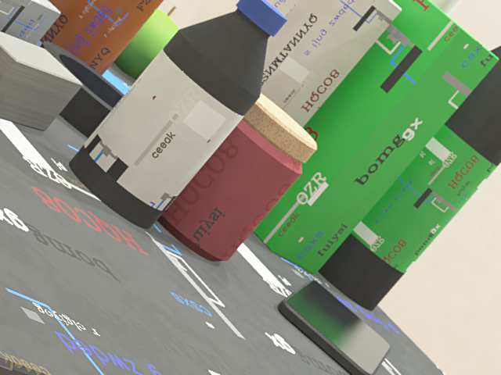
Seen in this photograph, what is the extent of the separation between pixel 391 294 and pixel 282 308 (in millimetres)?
3563

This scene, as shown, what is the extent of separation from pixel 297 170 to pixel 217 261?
78mm

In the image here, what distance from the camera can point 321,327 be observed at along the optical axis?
1.228 m

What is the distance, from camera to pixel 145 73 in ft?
3.702

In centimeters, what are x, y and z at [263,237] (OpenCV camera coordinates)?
(1.0, 3.7, 139.3)

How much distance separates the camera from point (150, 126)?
43.82 inches

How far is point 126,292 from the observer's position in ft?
3.204

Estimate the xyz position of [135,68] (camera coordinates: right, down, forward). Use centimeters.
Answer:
(-9.7, -10.1, 159.8)

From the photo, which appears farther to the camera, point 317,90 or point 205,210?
point 317,90

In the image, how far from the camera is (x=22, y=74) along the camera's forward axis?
1.093 m

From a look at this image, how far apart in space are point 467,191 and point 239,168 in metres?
0.337

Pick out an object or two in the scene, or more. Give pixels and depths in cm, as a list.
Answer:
- bottle [178,112]: 111.0 cm

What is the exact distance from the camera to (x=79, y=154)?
1.137m

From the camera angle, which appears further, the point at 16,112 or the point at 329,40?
the point at 329,40

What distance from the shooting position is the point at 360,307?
146.3cm

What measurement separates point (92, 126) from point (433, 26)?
0.907 feet

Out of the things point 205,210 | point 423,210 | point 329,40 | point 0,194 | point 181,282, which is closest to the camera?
point 0,194

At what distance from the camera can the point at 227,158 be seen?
1.170m
